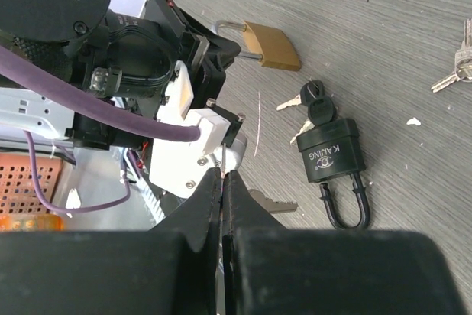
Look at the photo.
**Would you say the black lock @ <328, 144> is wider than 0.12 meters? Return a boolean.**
False

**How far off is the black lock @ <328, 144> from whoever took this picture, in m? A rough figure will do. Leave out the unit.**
0.30

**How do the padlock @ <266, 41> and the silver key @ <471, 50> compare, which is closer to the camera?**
silver key

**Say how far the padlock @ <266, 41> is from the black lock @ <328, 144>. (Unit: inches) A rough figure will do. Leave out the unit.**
5

